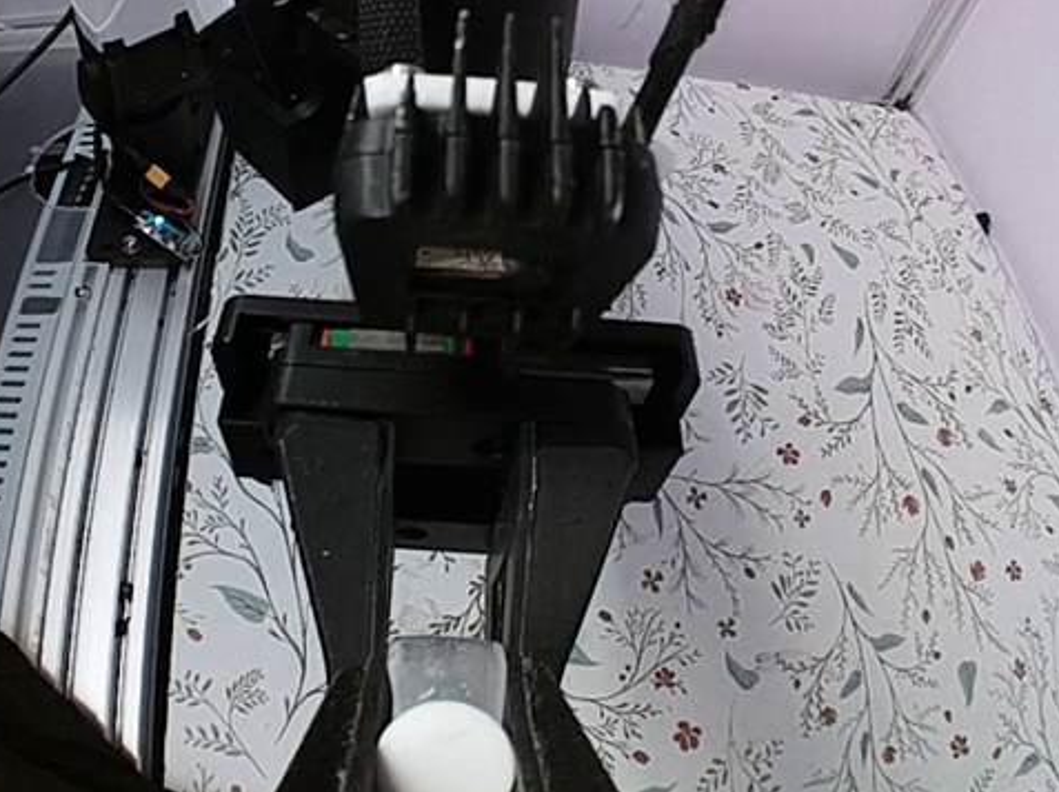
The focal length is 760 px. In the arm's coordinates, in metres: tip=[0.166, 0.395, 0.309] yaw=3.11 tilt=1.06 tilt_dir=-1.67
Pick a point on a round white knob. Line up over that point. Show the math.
Round white knob: at (442, 757)
Going straight down, the gripper lands at: (378, 758)
Gap right in the picture ≈ -0.003 m
Gap up in the picture ≈ -0.009 m
Picture right, in the arm's axes = (cos(yaw), sin(yaw)) = (cos(3.11), sin(3.11)) = (-1.000, 0.032)
Picture up, in the arm's axes = (-sin(yaw), cos(yaw)) = (-0.032, -1.000)
Move = gap right × picture right + gap up × picture up = -0.003 × (-1.000, 0.032) + (-0.009) × (-0.032, -1.000) = (0.003, 0.009) m
New position = tip + move = (0.166, 0.395) + (0.003, 0.009) = (0.169, 0.404) m
Length of the move = √(0.003² + 0.009²) = 0.009 m
Lined up before moving (within 0.02 m)? 0.009 < 0.02, so yes
